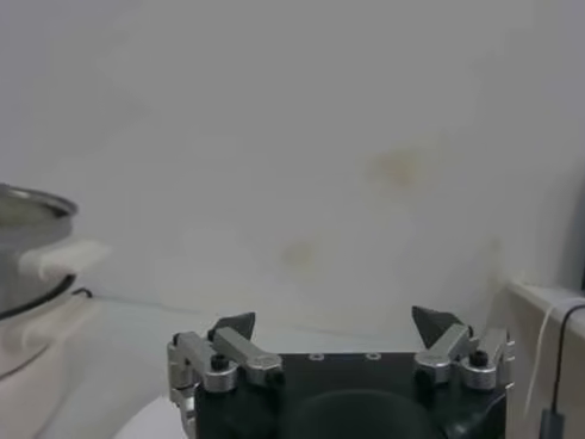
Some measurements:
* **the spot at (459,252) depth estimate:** 688mm
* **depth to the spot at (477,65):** 639mm
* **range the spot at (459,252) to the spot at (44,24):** 815mm
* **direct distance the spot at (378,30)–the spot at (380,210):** 298mm
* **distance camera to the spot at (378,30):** 641mm
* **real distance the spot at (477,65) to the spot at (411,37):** 120mm
